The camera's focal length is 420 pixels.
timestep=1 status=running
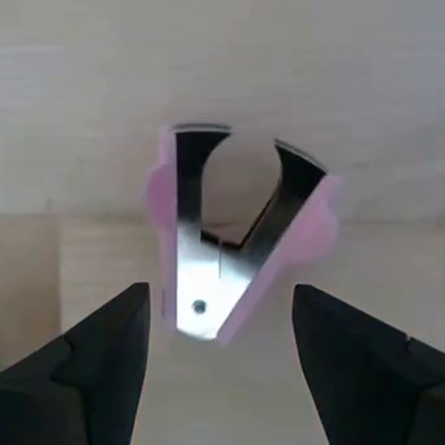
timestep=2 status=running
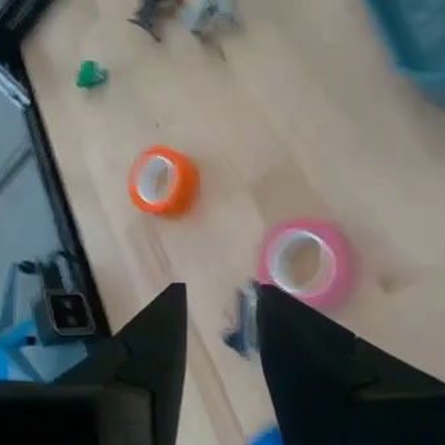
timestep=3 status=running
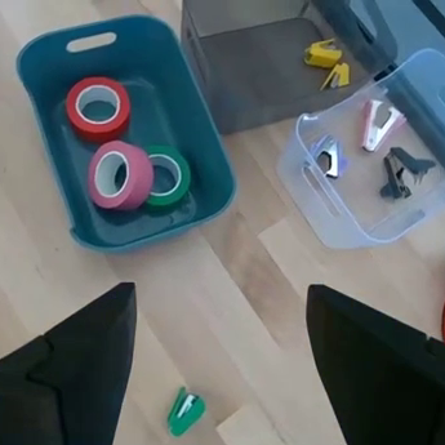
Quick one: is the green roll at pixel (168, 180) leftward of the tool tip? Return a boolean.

true

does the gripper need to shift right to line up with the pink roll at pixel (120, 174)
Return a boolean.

false

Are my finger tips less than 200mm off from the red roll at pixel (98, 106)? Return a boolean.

false

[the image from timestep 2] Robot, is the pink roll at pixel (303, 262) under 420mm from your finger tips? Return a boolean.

true

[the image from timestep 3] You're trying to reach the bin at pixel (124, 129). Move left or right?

left

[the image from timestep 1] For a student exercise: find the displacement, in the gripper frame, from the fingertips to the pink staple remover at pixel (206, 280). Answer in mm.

5 left / 5 up / 3 forward

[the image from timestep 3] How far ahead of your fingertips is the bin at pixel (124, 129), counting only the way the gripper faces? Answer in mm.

339

